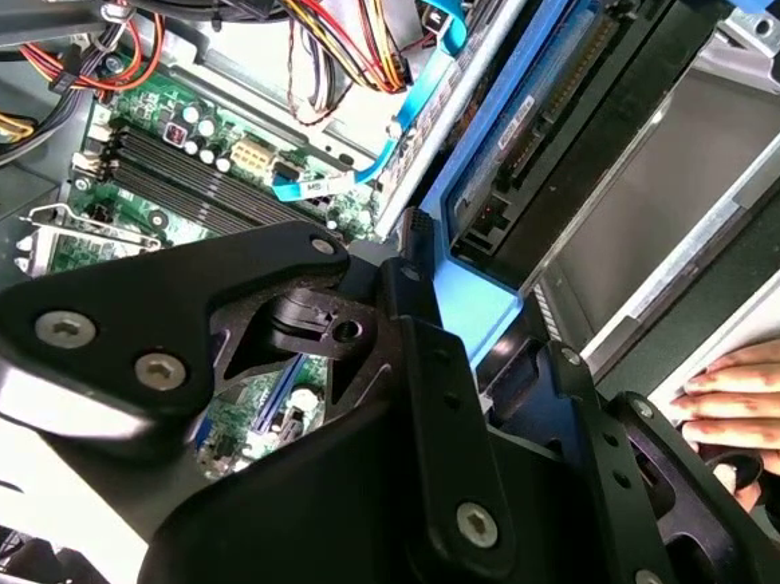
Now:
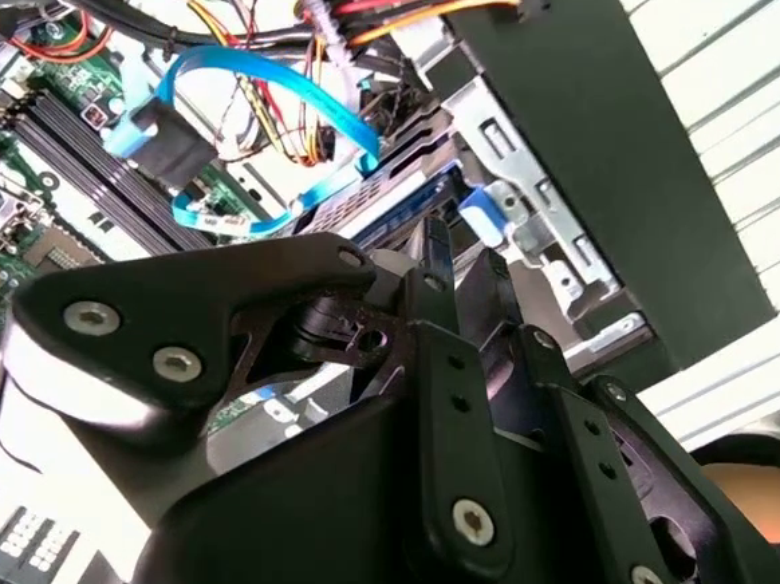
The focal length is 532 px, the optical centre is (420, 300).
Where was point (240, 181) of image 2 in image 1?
[327, 150]
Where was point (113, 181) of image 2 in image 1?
[212, 195]
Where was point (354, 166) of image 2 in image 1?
[441, 51]
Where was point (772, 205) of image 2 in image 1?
out of view
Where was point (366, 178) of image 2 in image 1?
[459, 56]
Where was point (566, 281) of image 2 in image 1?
[762, 31]
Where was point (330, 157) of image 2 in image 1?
[408, 81]
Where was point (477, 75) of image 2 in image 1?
out of view
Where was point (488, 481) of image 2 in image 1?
on the gripper
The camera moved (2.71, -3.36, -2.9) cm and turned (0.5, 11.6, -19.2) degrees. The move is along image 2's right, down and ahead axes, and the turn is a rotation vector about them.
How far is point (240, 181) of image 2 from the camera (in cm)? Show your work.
Same point in image 1: (327, 150)
Lens distortion: small
Without the rotation = (327, 150) rotated by (-0.5, -11.6, 19.2) degrees = (271, 106)
Parallax in y = 106 - 181 = -75 px
Pixels from centre = 106 - 300 = -194 px
Depth = (focal length * move down - pixels from centre * move ahead) / parallax = (532 * (-3.36) - (-194) * (-2.9)) / (-75) = (-1787.52 - 562.6) / (-75) = -2350.12 / (-75) = 31.3 cm
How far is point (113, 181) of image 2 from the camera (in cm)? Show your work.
Same point in image 1: (212, 195)
Lens distortion: small
Without the rotation = (212, 195) rotated by (-0.5, -11.6, 19.2) degrees = (131, 102)
Parallax in y = 102 - 181 = -79 px
Pixels from centre = 102 - 300 = -198 px
Depth = (focal length * move down - pixels from centre * move ahead) / parallax = (532 * (-3.36) - (-198) * (-2.9)) / (-79) = (-1787.52 - 574.2) / (-79) = -2361.72 / (-79) = 29.9 cm
